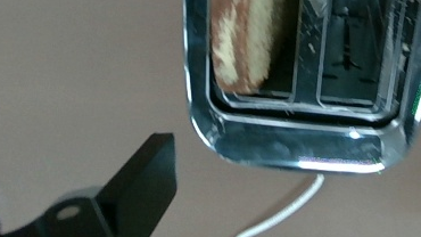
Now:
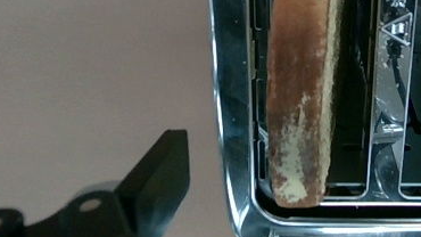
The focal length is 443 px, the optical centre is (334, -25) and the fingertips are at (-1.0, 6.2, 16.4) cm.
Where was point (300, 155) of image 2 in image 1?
[232, 43]
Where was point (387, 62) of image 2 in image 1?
out of view
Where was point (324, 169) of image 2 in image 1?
[257, 69]
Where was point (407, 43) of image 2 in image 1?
out of view
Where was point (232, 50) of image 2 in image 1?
out of view
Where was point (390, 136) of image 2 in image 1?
[312, 54]
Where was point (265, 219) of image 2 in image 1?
[215, 112]
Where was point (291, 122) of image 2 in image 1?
[225, 16]
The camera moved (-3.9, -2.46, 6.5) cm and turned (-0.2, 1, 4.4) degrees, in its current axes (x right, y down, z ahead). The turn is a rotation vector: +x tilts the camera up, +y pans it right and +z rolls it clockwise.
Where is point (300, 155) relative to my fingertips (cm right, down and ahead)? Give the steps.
Same point in image 1: (232, 43)
Lens distortion: small
Corrected for the turn = (232, 43) rotated by (0.2, -1, -4.4) degrees = (229, 50)
Disparity in y = 50 - 155 = -105 px
Pixels from centre = 50 - (-25) = 75 px
Depth = (focal length · move down - pixels from centre · move ahead) / disparity = (443 · (-2.46) - 75 · 6.5) / (-105) = (-1089.78 - 487.5) / (-105) = -1577.28 / (-105) = 15.0 cm
Right of the camera = (x - centre x) · depth / focal length = (300 - 334) · 15.0 / 443 = -1.2 cm
Down from the camera = (y - centre y) · depth / focal length = (155 - (-25)) · 15.0 / 443 = 6.1 cm
From the fingertips = (right, down, depth) - fingertips = (-1.2, 6.1, 15.0) - (-1.0, 6.2, 16.4) = (-0.2, -0.1, -1.4) cm
Would the fingertips close on that exact spot? yes
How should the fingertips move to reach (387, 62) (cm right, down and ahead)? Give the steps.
Same point in image 1: out of view, so can't triangulate
Estimated depth ≈ 18.4 cm
Right of the camera = (x - centre x) · depth / focal length = (387 - 334) · 18.4 / 443 = 2.2 cm
Down from the camera = (y - centre y) · depth / focal length = (62 - (-25)) · 18.4 / 443 = 3.6 cm
From the fingertips = (right, down, depth) - fingertips = (2.2, 3.6, 18.4) - (-1.0, 6.2, 16.4) = (3.2, -2.6, 2.0) cm
Would the fingertips close on that exact spot? no
